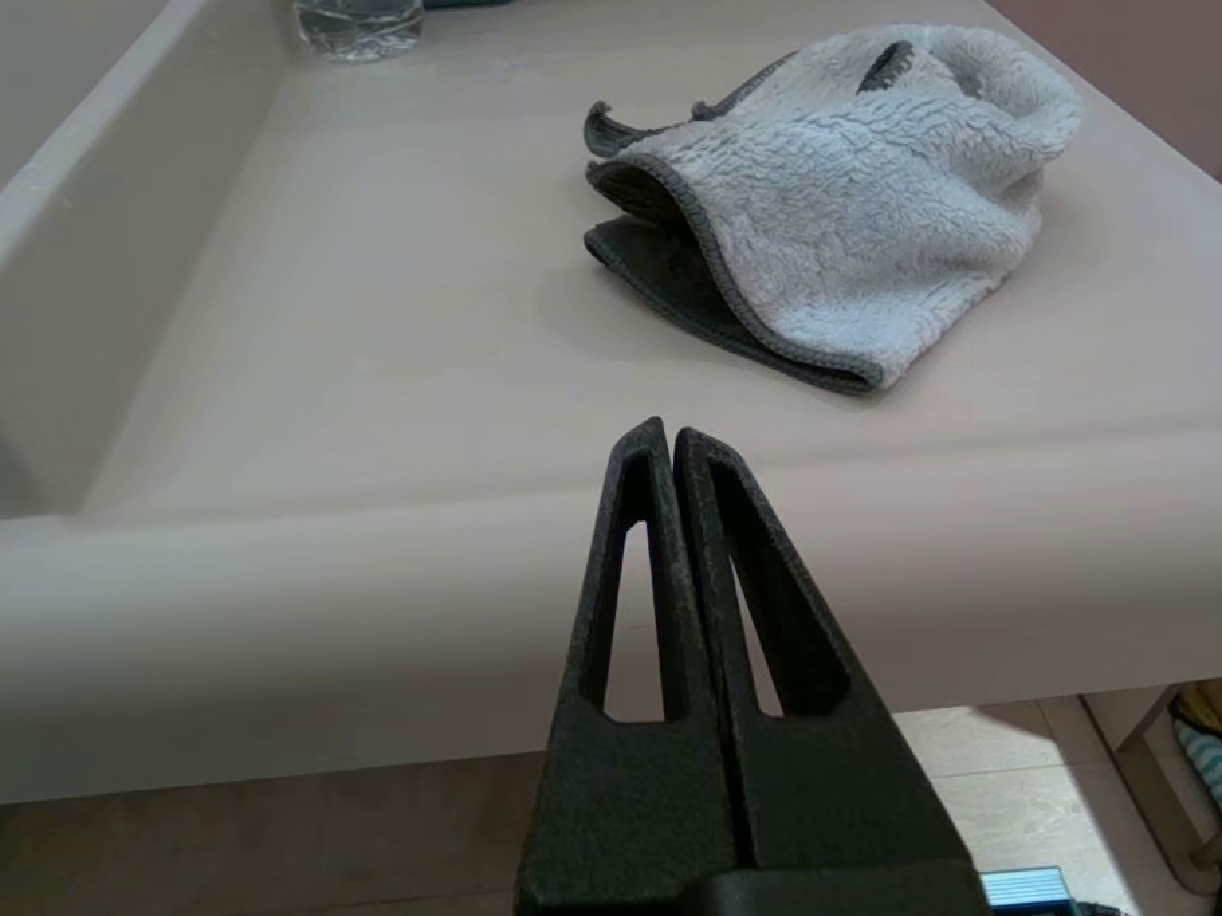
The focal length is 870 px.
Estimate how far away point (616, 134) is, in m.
0.32
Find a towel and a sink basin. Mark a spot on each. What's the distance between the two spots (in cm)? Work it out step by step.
Towel: at (830, 219), depth ≈ 24.0 cm
Sink basin: at (2, 142), depth ≈ 43.6 cm
Difference in the image plane ≈ 38.6 cm
Depth difference = 43.6 - 24.0 = 19.6 cm
Distance = √(difference in the image plane² + depth difference²) = √(38.6² + 19.6²) = 43.3 cm
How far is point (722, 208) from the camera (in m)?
0.24
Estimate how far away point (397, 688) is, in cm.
21.0
